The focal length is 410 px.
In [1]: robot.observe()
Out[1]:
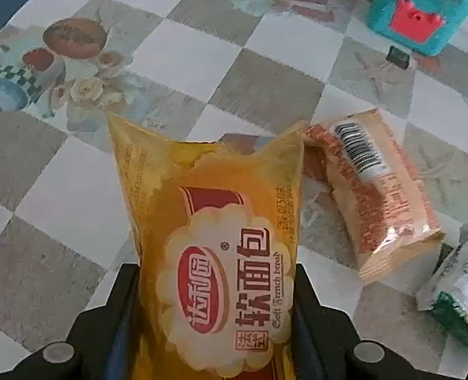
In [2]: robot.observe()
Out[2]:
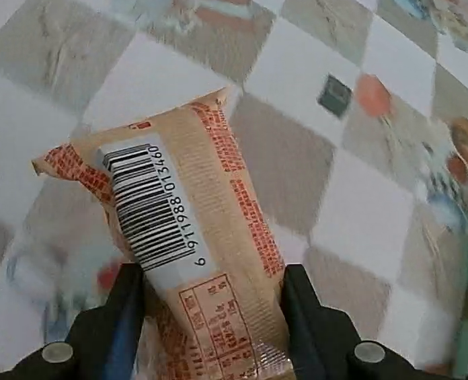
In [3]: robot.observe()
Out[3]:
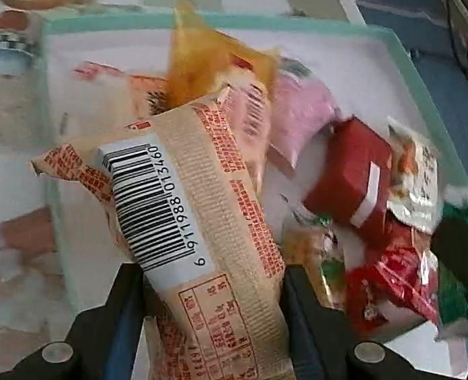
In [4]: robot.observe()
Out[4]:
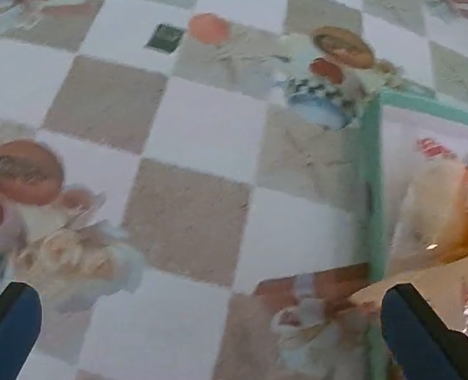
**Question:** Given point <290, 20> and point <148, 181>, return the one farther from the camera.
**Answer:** point <290, 20>

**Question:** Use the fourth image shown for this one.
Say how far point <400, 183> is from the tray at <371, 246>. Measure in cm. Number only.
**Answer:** 3.8

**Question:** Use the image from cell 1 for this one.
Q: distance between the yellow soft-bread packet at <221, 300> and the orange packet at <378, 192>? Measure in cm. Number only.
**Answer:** 13.6

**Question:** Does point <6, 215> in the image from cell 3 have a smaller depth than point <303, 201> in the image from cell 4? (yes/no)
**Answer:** Yes

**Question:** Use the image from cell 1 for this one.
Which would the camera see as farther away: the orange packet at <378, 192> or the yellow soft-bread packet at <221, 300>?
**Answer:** orange packet

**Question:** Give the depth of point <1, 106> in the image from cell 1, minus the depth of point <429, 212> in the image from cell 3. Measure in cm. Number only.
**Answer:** -3.6

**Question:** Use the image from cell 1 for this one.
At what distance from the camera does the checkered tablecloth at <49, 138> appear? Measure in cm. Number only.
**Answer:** 23.6

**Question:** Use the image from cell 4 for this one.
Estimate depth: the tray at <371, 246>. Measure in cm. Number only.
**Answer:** 22.4

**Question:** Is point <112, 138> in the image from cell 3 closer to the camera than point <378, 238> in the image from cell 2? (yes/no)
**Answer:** Yes

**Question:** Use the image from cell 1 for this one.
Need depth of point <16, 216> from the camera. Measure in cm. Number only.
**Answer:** 21.2

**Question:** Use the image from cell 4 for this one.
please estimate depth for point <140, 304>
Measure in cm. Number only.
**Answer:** 20.0

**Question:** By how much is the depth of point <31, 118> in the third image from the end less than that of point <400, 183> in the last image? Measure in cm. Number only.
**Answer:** 4.1

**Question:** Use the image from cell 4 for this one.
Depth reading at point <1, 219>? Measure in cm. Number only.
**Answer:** 20.0

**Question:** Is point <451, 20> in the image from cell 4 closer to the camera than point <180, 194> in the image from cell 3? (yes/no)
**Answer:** No

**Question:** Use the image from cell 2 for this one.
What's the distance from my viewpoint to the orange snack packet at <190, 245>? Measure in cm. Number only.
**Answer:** 10.0

